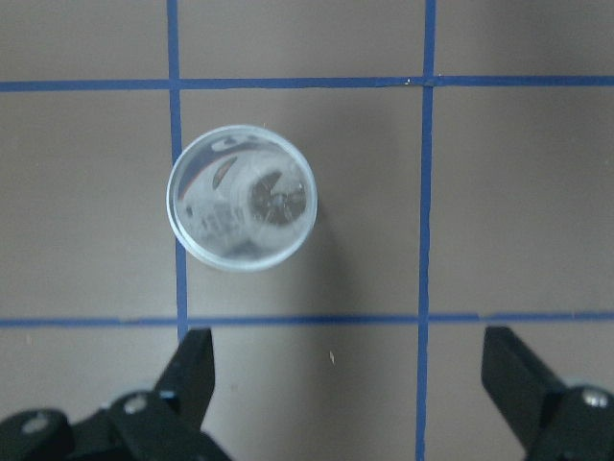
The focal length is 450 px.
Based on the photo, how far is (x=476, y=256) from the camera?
0.463m

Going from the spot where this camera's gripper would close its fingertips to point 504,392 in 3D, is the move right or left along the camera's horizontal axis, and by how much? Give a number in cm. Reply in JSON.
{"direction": "right", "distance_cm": 4.2}

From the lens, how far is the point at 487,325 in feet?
1.541

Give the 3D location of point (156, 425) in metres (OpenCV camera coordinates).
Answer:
(-0.033, 0.041, 0.092)

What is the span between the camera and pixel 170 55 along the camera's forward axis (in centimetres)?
44.3

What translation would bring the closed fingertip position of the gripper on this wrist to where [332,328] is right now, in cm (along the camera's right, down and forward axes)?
(0.7, 6.6, 31.1)

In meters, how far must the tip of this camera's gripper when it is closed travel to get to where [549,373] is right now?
0.066

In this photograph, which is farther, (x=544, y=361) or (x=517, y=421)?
(x=544, y=361)

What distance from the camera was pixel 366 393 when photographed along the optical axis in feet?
1.564

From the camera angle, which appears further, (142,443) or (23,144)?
(23,144)

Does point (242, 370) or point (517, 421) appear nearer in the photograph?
point (517, 421)

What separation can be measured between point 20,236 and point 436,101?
0.446 meters

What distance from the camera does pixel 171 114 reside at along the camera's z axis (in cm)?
44.9

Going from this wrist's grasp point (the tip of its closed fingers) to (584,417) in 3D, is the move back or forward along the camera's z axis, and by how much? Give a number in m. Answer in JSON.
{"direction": "back", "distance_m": 0.066}

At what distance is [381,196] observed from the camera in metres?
0.457

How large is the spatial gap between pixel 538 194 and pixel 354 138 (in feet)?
0.644

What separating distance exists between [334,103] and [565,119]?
9.17 inches

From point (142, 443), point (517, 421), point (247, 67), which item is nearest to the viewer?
point (142, 443)

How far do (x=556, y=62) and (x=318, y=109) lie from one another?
0.241m

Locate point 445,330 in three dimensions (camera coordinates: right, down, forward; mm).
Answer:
(137, 107, 470)

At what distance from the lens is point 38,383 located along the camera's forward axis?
476 mm

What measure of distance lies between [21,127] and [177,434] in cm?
47.5

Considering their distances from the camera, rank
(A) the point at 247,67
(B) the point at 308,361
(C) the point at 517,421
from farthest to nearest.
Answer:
(B) the point at 308,361
(A) the point at 247,67
(C) the point at 517,421

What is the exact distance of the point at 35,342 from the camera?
18.56 inches

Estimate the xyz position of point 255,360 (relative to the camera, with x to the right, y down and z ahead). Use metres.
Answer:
(-0.062, 0.139, 0.473)

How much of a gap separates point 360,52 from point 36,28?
32.0 cm

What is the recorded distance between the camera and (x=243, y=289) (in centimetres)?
46.6
